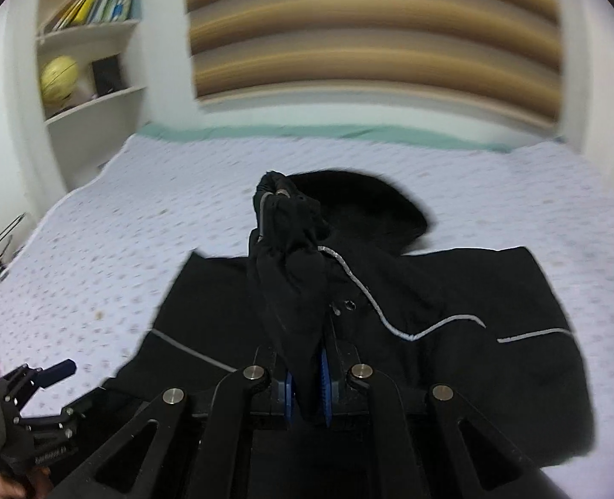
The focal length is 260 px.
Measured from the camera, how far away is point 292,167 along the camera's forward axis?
658mm

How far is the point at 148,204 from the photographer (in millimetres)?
582

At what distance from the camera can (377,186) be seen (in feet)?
1.52

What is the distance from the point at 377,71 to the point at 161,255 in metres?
0.79

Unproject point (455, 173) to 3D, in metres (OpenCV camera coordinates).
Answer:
(0.386, -0.200, 0.585)

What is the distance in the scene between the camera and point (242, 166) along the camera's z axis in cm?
68.5

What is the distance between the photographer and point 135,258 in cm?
43.2

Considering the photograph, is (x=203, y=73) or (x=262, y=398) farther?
(x=203, y=73)

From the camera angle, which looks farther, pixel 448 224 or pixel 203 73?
pixel 203 73

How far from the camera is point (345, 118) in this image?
2.673ft

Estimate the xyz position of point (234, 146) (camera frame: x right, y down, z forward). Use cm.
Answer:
(-23.5, -33.5, 78.3)

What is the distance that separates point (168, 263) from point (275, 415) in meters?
0.42

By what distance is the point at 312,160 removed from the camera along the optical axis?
0.67 meters

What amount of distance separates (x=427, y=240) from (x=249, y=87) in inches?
31.60

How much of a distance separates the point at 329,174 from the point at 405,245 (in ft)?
0.65

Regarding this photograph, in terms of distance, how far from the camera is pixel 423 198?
1.722ft
